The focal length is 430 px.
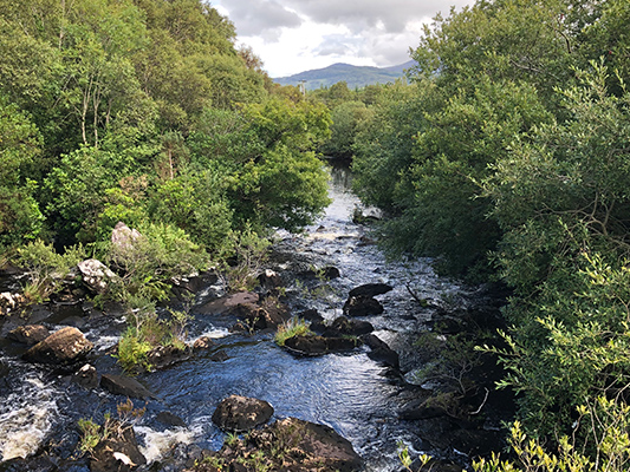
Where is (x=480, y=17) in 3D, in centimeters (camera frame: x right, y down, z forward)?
(736, -977, 1925)

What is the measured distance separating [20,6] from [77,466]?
30.5m

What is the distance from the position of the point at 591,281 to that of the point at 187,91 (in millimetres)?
35036

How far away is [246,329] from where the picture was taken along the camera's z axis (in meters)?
17.4

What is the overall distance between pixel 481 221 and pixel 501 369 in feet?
16.9

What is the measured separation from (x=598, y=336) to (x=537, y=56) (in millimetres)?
13042

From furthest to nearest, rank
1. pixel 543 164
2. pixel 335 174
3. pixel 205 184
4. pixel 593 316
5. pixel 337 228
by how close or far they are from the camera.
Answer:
1. pixel 335 174
2. pixel 337 228
3. pixel 205 184
4. pixel 543 164
5. pixel 593 316

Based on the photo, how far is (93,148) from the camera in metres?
25.4

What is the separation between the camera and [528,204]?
10.4m

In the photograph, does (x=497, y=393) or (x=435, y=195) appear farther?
(x=435, y=195)

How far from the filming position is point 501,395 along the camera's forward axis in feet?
42.3

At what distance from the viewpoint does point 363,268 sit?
26.1 m

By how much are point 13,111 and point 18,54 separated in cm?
303

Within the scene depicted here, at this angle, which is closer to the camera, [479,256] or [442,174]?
[442,174]

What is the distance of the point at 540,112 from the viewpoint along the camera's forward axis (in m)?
13.2

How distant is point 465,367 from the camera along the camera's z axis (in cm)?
1370

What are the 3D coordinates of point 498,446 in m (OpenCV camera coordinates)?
(4.56, 5.26, 10.78)

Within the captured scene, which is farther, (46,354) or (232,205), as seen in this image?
(232,205)

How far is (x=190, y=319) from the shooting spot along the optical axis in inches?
709

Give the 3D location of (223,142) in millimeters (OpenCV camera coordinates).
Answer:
(-6041, -6232, 28348)

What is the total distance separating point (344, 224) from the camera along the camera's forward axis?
125 feet

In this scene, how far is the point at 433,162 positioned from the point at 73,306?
16.6 m

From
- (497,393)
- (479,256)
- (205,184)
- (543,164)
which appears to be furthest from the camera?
(205,184)
